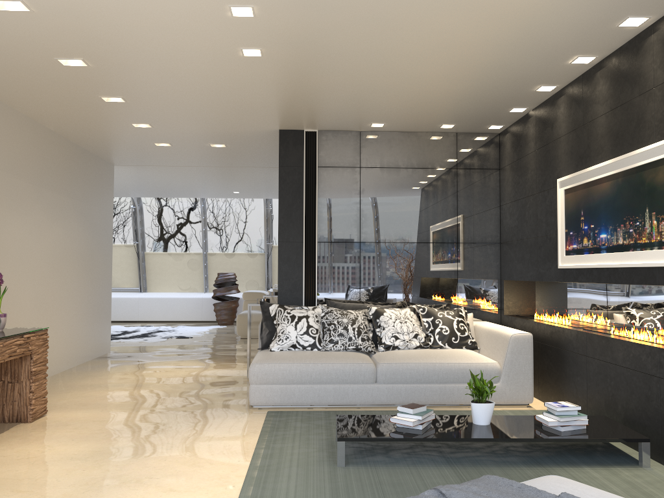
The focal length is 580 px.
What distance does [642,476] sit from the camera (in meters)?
3.47

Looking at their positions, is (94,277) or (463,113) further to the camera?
(94,277)

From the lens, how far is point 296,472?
11.6ft

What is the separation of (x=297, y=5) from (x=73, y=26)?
1571 millimetres

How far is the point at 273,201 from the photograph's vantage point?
14.1 m

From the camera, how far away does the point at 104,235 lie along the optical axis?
8561 mm

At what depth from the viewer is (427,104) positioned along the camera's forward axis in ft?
18.6

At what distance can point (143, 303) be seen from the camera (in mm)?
13989

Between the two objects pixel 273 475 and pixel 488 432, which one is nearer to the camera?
pixel 273 475

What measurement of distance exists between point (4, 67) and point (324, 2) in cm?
288

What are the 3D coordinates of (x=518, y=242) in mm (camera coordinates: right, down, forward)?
(2008, -73, 6194)

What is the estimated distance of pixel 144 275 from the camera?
14.4m

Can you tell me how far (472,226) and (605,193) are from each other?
2.40m

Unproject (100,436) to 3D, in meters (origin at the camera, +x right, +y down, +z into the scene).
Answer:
(-1.73, 1.41, 4.31)

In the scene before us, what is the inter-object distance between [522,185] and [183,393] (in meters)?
4.13

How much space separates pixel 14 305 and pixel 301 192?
10.7ft

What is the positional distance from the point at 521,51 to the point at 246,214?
10.5 m

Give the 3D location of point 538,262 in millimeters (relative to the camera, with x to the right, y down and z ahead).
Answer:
(2033, 131, 5661)

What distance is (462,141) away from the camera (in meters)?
6.79

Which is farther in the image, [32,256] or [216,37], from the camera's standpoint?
[32,256]

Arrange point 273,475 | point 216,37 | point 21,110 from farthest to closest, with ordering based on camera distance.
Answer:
1. point 21,110
2. point 216,37
3. point 273,475

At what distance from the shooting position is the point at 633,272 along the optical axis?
159 inches

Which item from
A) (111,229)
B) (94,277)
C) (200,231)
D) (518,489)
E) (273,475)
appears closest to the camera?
(518,489)
